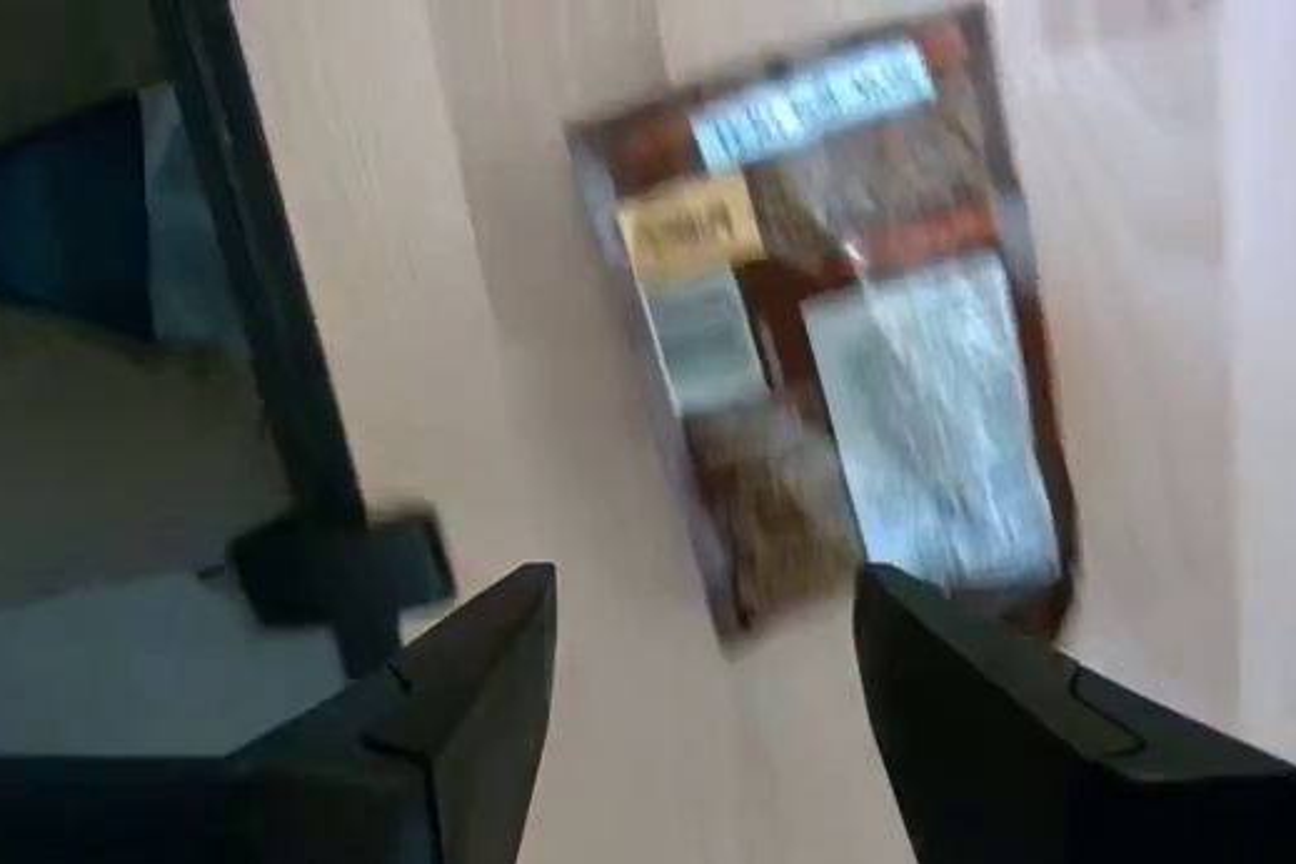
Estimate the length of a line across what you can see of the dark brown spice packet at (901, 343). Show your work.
True span ~ 7.3 cm
Edge pixels: (653, 395), (1040, 315)
Span in pixels = sqrt((1040 - 653)**2 + (395 - 315)**2) = 395 px
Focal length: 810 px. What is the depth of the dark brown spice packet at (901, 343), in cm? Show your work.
Depth = focal length * true span / span in pixels = 810 * 7.3 / 395 = 15.0 cm
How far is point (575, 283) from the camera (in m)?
0.171
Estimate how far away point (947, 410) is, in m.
0.147
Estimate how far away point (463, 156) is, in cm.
17.0
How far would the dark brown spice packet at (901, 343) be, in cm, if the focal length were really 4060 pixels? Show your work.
Depth = focal length * true span / span in pixels = 4060 * 7.3 / 395 = 75.0 cm
